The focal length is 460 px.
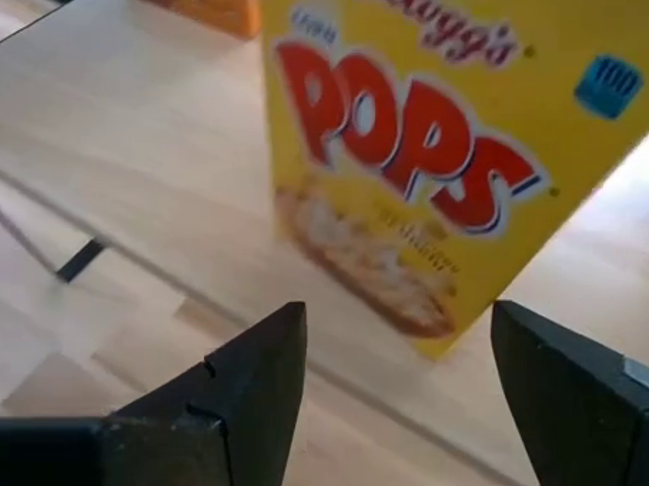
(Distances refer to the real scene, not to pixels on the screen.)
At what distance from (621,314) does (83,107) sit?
221 mm

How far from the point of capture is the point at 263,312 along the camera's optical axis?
0.152 meters

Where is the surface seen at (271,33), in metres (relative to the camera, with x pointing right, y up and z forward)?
(-0.011, 0.043, 0.096)

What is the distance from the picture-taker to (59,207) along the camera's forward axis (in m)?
0.171

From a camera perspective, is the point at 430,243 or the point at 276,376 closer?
the point at 276,376

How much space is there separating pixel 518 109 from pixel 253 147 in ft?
0.435

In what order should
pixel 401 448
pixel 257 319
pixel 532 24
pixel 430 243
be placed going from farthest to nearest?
1. pixel 401 448
2. pixel 257 319
3. pixel 430 243
4. pixel 532 24

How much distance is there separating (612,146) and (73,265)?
0.330 meters

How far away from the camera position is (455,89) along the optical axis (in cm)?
7.5

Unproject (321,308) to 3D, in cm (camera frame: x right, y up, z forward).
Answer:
(-0.1, -2.2, 15.4)

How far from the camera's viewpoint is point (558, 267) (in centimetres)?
16.5

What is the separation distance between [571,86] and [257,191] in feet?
0.424

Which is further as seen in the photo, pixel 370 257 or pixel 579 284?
pixel 579 284

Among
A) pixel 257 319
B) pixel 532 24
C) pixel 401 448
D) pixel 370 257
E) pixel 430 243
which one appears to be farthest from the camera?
pixel 401 448

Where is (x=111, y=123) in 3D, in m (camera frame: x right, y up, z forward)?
(-0.084, 0.048, 0.190)

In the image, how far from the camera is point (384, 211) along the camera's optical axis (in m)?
0.111

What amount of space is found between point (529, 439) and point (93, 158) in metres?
0.172

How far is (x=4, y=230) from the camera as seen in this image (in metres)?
0.331

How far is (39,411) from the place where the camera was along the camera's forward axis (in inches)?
10.75

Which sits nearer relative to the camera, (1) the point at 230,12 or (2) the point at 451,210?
(2) the point at 451,210

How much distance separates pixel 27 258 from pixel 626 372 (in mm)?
352

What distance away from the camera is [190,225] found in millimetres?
167

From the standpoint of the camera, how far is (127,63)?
208 mm
